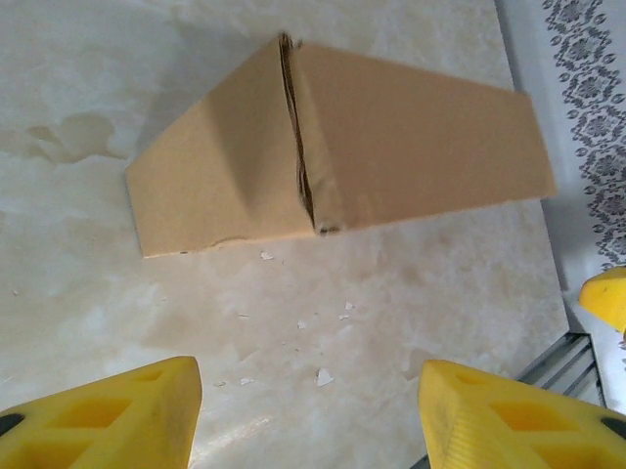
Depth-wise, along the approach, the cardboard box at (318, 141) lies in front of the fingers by 4 centimetres.
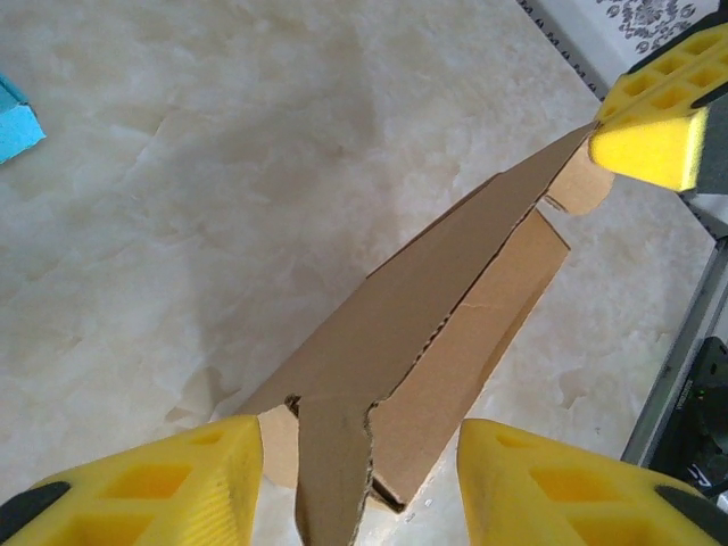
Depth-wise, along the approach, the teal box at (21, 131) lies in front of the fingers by 20 centimetres.
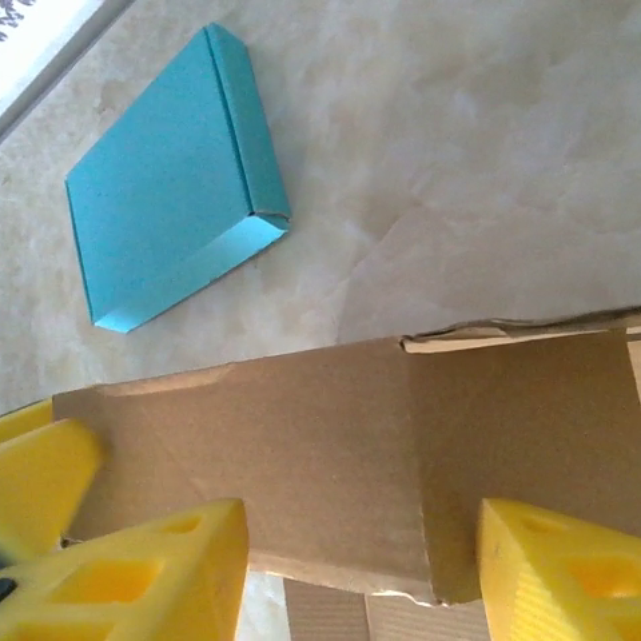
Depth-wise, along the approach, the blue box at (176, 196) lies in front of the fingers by 27 centimetres.
